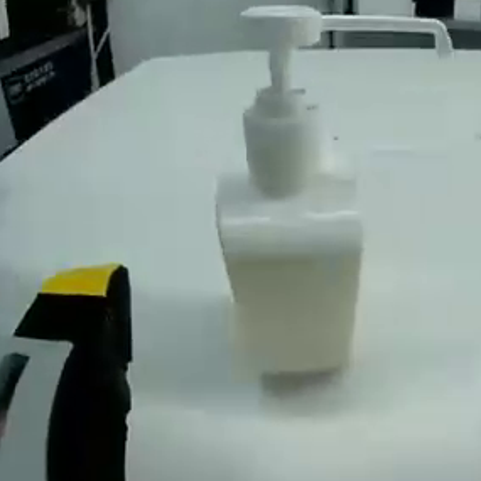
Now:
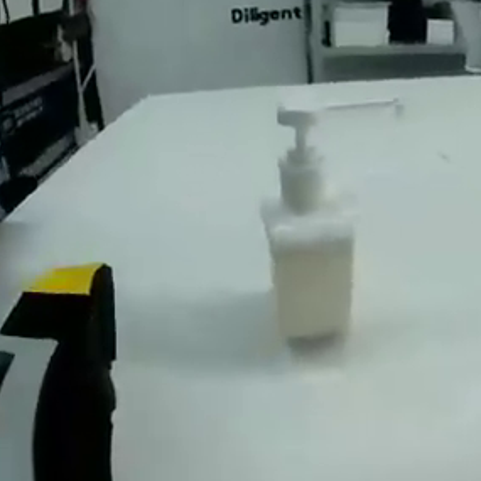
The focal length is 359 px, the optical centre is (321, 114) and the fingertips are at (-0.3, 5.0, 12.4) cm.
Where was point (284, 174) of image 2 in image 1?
[251, 130]
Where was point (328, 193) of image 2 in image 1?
[323, 166]
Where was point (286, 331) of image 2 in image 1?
[258, 366]
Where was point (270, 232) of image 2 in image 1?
[225, 225]
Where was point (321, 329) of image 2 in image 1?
[312, 367]
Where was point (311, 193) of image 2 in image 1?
[295, 163]
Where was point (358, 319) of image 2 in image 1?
[363, 348]
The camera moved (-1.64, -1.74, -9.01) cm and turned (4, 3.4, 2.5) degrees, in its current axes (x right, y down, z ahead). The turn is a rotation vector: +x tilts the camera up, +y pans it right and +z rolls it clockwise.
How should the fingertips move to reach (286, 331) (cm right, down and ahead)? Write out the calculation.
In image 1: (258, 366)
Lens distortion: too large to triangulate
Depth: about 24.4 cm
Right of the camera: about -2.8 cm
Down from the camera: about 17.1 cm
From the fingertips = (right, down, depth) - fingertips = (-2.8, 17.1, 24.4) - (-0.3, 5.0, 12.4) = (-2.5, 12.1, 12.0) cm
Between the fingers? no
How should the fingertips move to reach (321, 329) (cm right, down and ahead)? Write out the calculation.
In image 1: (312, 367)
Lens distortion: large, but it has little effect on this depth
Without the rotation = (312, 367) rotated by (-4, -3.4, -2.5) degrees = (302, 408)
Shift in y = 408 - 329 = 79 px
Pixels from centre = 408 - 114 = 294 px
Depth = (focal length * move down - pixels from centre * move ahead) / shift = (359 * (-1.74) - 294 * (-9.01)) / 79 = (-624.66 - (-2648.94)) / 79 = 2024.28 / 79 = 25.6 cm
Right of the camera: about 0.0 cm
Down from the camera: about 17.6 cm
From the fingertips = (right, down, depth) - fingertips = (0.0, 17.6, 25.6) - (-0.3, 5.0, 12.4) = (0.3, 12.6, 13.2) cm
Between the fingers? no
